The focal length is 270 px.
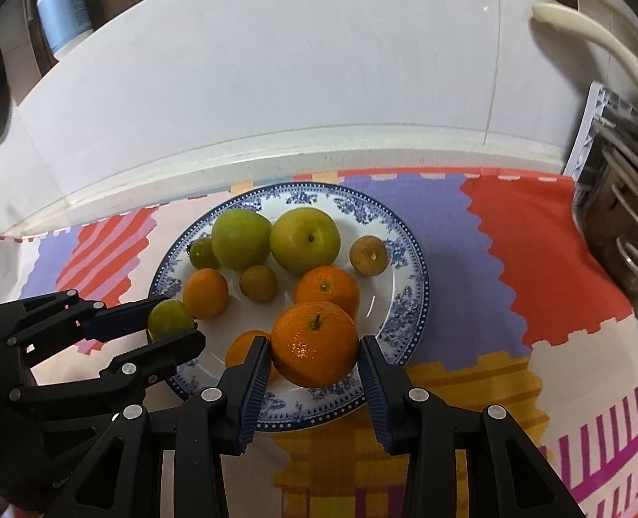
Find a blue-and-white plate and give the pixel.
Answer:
(412, 302)

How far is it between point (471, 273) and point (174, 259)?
0.253m

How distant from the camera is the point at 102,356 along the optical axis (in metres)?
0.176

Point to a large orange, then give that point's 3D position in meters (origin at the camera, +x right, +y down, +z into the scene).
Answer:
[315, 342], at (-0.001, 0.033, 0.107)

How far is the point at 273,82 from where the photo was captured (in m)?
0.210

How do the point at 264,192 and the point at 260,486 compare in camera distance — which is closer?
the point at 260,486

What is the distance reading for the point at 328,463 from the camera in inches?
4.83

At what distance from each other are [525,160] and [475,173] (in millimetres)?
72

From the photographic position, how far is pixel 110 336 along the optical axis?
0.390ft

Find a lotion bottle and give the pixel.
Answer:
[64, 9]

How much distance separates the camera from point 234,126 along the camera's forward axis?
24.4 centimetres

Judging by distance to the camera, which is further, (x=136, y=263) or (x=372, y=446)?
(x=136, y=263)

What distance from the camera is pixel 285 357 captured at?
0.355 ft

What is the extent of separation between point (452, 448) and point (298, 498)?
11.3 cm

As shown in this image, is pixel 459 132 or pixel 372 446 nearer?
pixel 372 446

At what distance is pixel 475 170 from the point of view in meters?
0.249

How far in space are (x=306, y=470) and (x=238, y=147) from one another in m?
0.285

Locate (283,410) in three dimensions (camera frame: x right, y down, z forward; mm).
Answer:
(-20, 85, 137)

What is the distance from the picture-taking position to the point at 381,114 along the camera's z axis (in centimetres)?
23.3

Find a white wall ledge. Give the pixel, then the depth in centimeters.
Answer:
[266,151], 26.1 centimeters

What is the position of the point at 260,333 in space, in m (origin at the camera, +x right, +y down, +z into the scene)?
(-0.035, 0.044, 0.154)
